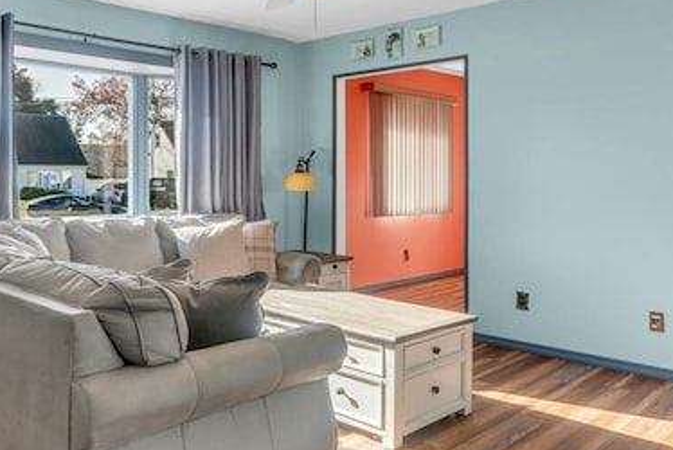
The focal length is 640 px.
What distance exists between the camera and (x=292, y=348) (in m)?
2.08

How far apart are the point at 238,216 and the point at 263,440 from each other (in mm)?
2796

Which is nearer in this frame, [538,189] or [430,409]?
[430,409]

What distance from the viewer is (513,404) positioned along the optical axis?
11.3 feet

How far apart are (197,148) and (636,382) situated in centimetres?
326

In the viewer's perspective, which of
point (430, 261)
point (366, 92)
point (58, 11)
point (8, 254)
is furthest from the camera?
point (430, 261)

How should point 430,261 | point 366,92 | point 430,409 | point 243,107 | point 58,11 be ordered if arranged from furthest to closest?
point 430,261, point 366,92, point 243,107, point 58,11, point 430,409

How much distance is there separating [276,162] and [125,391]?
4.08 m

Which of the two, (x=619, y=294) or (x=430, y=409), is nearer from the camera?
(x=430, y=409)

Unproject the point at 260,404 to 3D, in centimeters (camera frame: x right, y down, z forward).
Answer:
(-25, 57, 206)

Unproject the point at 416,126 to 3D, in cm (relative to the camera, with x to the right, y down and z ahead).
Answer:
(83, -104, 677)

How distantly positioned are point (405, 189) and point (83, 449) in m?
5.33

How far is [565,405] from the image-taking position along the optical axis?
11.3 ft

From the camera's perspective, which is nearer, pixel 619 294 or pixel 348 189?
pixel 619 294

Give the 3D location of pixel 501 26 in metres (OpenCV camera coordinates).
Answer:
(1.14, -1.39, 4.47)

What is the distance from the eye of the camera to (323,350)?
7.12 feet

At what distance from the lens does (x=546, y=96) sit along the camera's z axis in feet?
14.1

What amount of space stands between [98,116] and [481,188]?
9.27 ft

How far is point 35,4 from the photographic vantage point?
3853 millimetres

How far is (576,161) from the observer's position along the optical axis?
4201mm

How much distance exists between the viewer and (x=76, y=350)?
1.60m

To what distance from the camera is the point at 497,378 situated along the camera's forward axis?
3882 mm

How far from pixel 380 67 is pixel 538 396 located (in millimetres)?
2809
